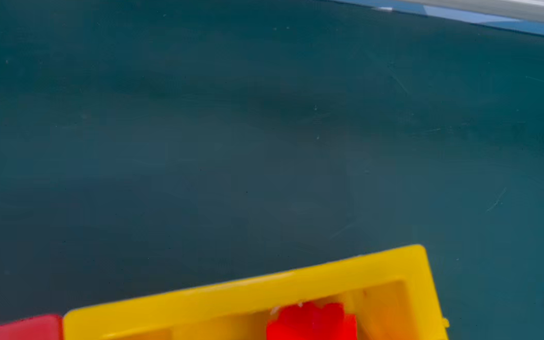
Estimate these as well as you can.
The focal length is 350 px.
how much deeper in the frame is point (88, 128) than the yellow container at (247, 290)
Options: 0.173 m | 0.305 m | 0.098 m
Answer: 0.098 m
Determine whether point (295, 43) is located at a distance greater than 0.4 m from the camera.
Options: Yes | No
Answer: No
Depth estimate for point (7, 248), please.
Options: 0.190 m | 0.305 m
Answer: 0.190 m
Give me the range from the camera to point (194, 259).
Options: 0.273 m | 0.188 m
Answer: 0.188 m
what depth is point (50, 94) at
Options: 0.217 m | 0.132 m
Answer: 0.217 m
Point (490, 30) — depth?
Options: 0.340 m | 0.233 m | 0.109 m | 0.159 m
Answer: 0.233 m
From this vantage point, how far off is point (10, 30)?
Options: 0.135 m | 0.228 m | 0.387 m
Answer: 0.228 m
Using depth, how far is the yellow container at (247, 290) from point (10, 30)?
Options: 0.100 m | 0.212 m
Answer: 0.212 m
